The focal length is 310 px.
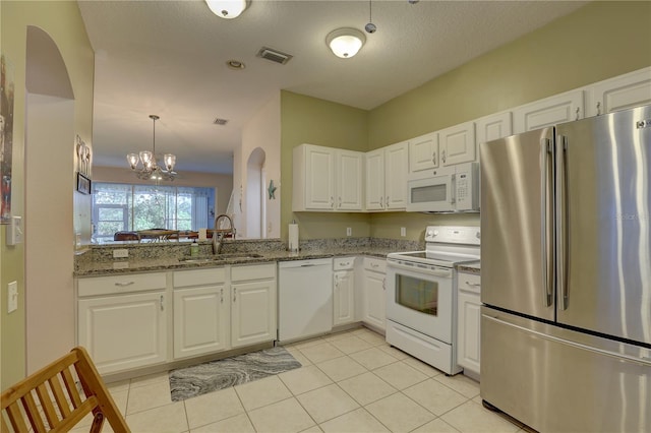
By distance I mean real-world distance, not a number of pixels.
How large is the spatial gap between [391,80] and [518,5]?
1368 mm

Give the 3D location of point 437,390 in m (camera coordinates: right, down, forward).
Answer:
(0.83, 1.29, 2.28)

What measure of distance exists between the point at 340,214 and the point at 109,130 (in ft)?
14.8

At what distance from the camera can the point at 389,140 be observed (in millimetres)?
4051

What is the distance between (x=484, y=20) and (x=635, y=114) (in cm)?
150

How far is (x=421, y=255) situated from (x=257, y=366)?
186 centimetres

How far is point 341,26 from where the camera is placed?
2.51 meters

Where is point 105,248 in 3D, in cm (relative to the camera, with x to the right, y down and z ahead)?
(-194, 28, 271)

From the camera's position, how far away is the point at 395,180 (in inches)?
137

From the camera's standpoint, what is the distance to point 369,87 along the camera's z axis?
366 cm

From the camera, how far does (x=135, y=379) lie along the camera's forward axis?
95.9 inches

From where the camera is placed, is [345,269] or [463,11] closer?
[463,11]

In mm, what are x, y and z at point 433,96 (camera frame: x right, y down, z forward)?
(1209, -1345, 3436)

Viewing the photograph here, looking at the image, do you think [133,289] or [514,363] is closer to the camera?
[514,363]

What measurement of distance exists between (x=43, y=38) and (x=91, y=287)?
1597 millimetres

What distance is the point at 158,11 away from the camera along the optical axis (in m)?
2.35

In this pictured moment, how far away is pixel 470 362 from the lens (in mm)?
2338

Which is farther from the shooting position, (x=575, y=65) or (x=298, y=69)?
(x=298, y=69)

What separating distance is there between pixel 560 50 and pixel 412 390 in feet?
9.42

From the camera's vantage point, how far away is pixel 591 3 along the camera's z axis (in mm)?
2250

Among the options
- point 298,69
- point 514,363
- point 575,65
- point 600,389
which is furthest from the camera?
point 298,69

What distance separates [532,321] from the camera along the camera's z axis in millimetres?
1807

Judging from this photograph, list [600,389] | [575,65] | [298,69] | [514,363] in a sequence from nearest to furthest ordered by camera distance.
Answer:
[600,389], [514,363], [575,65], [298,69]
